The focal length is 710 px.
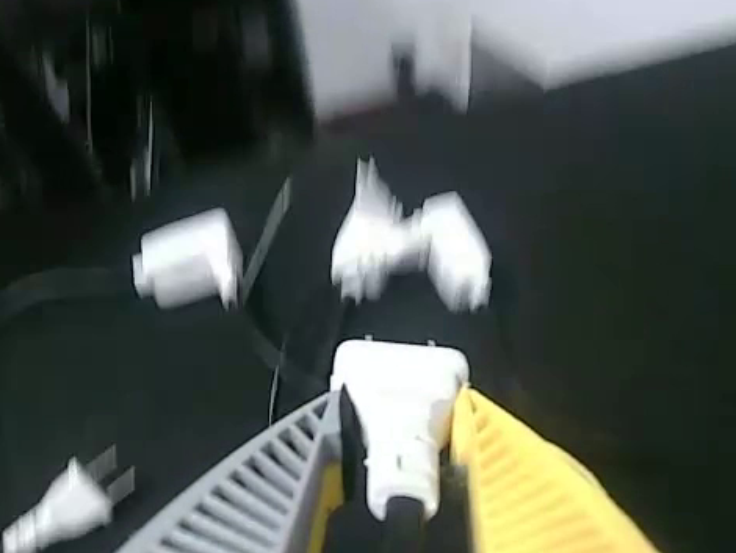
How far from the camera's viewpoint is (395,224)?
0.377 meters

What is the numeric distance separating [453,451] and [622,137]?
339 mm

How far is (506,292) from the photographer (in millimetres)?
337

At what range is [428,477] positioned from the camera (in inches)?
4.54

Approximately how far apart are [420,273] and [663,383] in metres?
0.123

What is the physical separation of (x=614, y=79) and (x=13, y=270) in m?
0.373

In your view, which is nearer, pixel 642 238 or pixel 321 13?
pixel 642 238

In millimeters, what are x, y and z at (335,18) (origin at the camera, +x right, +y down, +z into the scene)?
(-73, -594, 1651)

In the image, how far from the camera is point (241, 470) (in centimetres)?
10.2

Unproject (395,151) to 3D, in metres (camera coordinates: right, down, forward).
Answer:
(0.016, -0.074, 0.423)

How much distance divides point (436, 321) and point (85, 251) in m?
0.197

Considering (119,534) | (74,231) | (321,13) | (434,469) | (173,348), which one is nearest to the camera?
(434,469)

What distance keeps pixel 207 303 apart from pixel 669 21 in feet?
2.532

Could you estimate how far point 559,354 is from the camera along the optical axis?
31.0 cm

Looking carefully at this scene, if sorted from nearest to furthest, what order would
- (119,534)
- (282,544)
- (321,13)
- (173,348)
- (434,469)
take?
(282,544), (434,469), (119,534), (173,348), (321,13)

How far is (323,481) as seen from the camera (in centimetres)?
10.8

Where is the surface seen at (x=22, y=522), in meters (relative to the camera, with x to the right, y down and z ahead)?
(-0.134, 0.096, 0.284)

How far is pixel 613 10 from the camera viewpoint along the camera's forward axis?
971 millimetres

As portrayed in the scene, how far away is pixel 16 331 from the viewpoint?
1.170 ft

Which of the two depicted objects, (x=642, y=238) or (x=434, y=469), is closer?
(x=434, y=469)

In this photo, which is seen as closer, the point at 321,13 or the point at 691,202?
the point at 691,202

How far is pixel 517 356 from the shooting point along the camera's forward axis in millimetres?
312

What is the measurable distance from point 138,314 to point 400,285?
0.419ft
